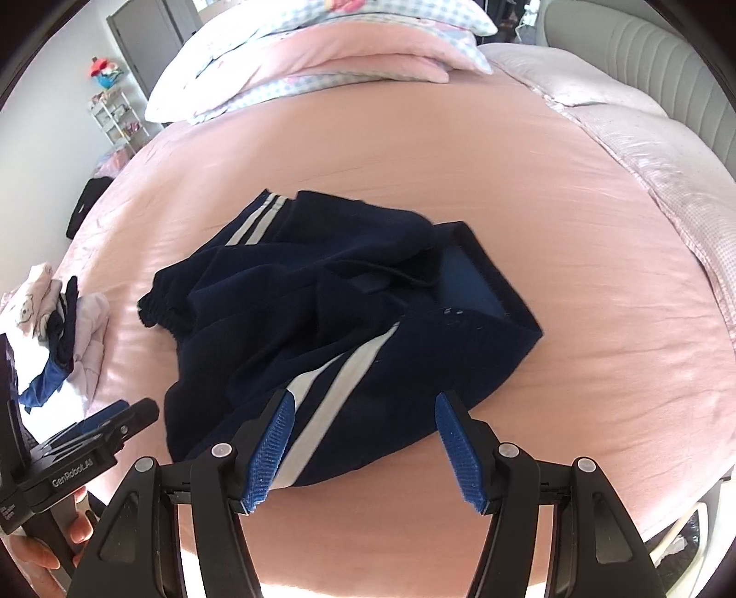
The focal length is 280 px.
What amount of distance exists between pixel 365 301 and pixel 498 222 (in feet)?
0.504

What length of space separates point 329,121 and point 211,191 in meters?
0.239

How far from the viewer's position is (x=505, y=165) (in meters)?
0.276

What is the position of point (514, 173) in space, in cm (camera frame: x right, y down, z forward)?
(17.1, -17.0, 26.6)

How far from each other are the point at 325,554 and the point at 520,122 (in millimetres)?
589

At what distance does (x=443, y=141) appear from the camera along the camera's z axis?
1.045 ft

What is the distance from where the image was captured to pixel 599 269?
18.9 centimetres

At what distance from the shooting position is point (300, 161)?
35.2 centimetres

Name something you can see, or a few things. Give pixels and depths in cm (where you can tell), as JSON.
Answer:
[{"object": "folded pink quilt", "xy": [331, 60]}, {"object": "pink sheet", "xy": [575, 230], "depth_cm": 21.4}]

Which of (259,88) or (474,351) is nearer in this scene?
(474,351)

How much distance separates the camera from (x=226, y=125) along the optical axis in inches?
22.31

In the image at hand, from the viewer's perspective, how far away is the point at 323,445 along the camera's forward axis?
0.147 m

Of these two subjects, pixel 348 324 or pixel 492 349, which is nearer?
pixel 492 349

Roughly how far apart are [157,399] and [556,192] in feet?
1.549

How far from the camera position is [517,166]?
0.272 metres

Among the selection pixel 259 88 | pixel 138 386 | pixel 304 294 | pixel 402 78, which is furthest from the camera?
pixel 259 88

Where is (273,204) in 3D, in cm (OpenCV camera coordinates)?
(-10.2, -12.5, 28.0)

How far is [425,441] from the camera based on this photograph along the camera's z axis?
0.161 metres
